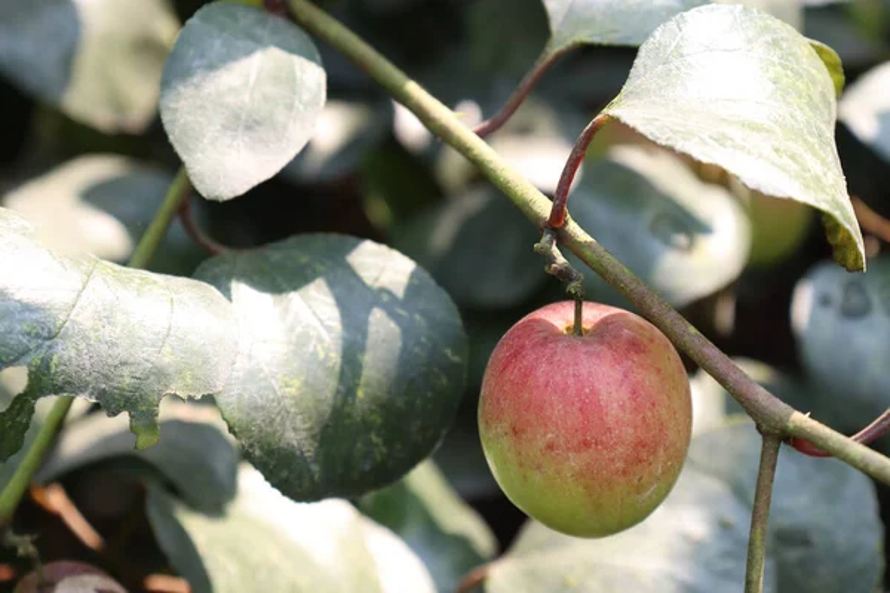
Q: Quick one: depth of the red and green fruit at (586,417), in cm?
A: 24.5 centimeters.
Q: Would the red and green fruit at (586,417) make it through a 2 centimeters-wide passage?
A: No.
Q: Before I do anything, I need to know how wide the green leaf at (338,362) is. Measure in cm.
A: 4.8 centimeters.
